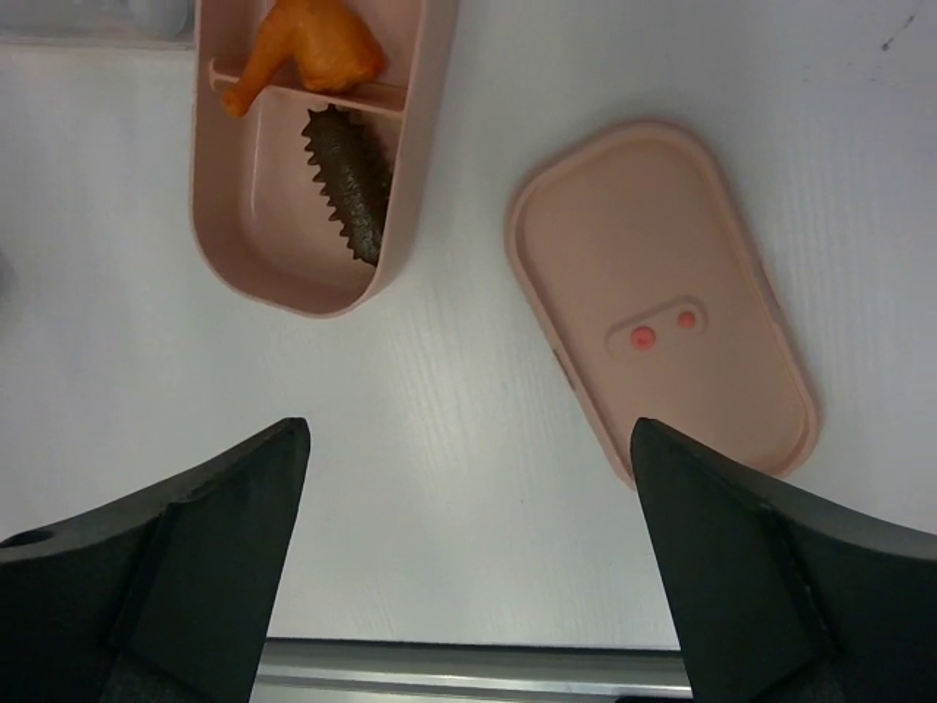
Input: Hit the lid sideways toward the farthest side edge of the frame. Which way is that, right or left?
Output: left
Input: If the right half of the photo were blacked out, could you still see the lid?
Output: no
